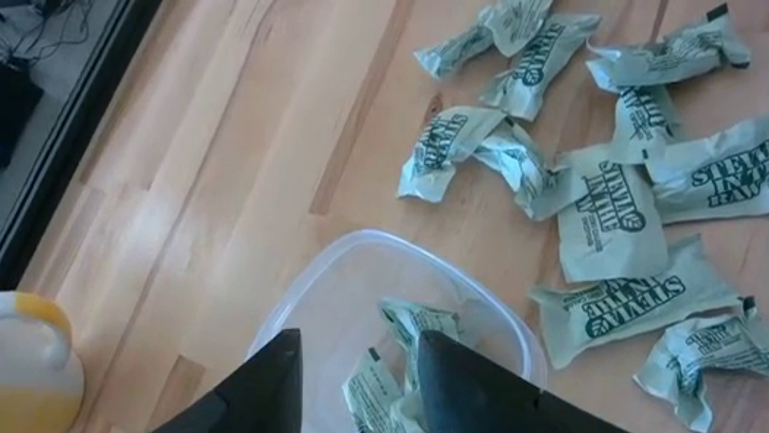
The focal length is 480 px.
1. The pale green sachet @ (x=595, y=315) sideways from the fingers: how far?
1) right 9 centimeters
2) left 9 centimeters
1) right 9 centimeters
